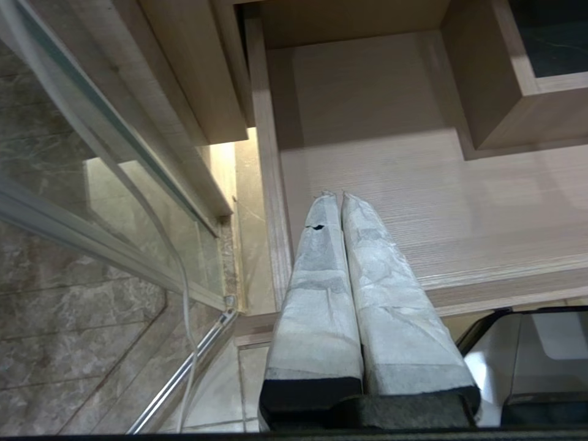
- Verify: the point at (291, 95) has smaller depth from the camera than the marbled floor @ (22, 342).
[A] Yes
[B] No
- A
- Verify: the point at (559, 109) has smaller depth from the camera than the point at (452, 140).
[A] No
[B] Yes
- B
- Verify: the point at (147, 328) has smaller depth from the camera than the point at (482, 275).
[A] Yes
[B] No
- B
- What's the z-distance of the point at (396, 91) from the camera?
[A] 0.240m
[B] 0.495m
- B
